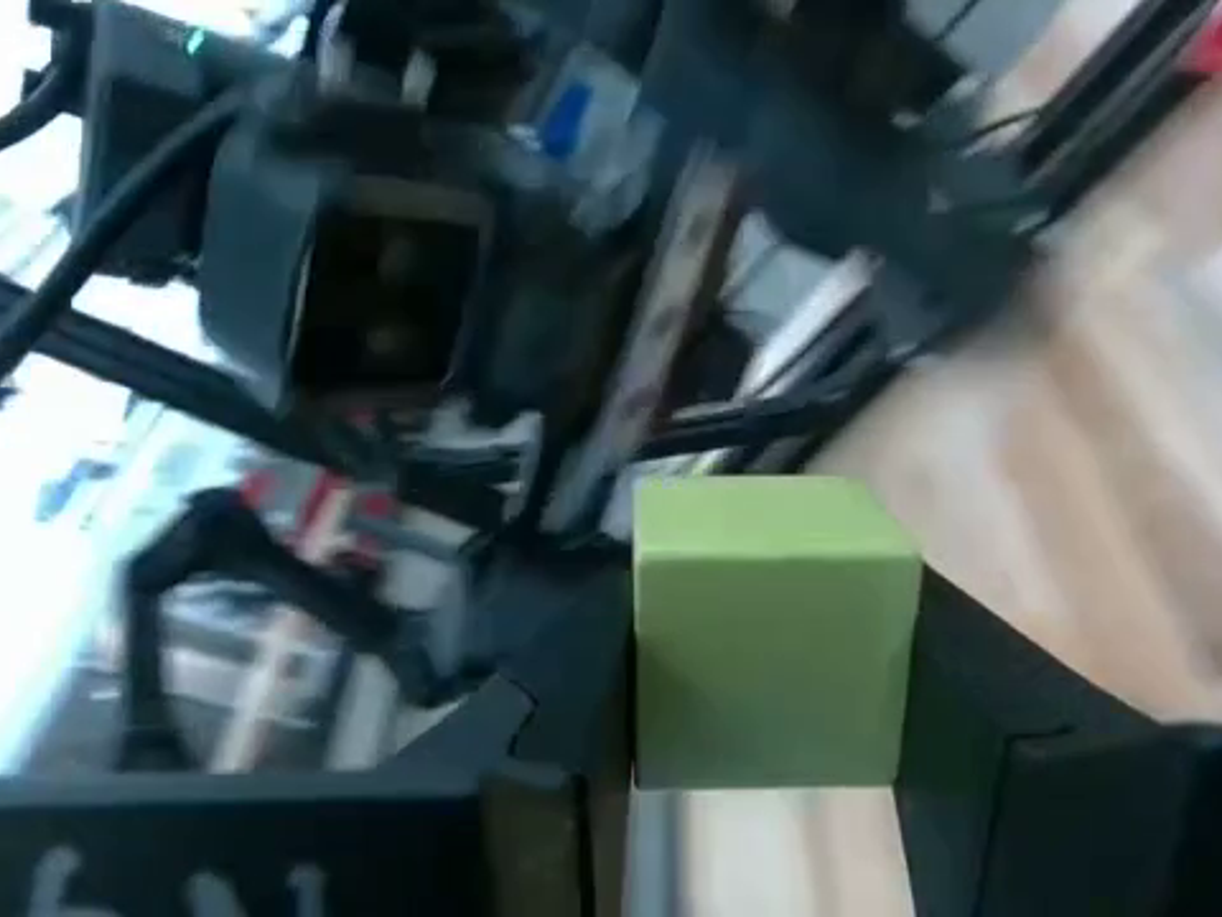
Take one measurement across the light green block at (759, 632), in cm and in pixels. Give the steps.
True span ≈ 2.8 cm
Edge pixels: (637, 632), (912, 632)
Span in the image = 912 − 637 = 275 px
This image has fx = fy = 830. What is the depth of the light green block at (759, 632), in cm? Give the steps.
Depth = focal length × true span / span in the image = 830 × 2.8 / 275 = 8.5 cm
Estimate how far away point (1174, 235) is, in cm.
41.5
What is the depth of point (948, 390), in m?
0.523
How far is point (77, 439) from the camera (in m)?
3.098
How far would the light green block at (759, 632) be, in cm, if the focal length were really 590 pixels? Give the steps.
Depth = focal length × true span / span in the image = 590 × 2.8 / 275 = 6.0 cm
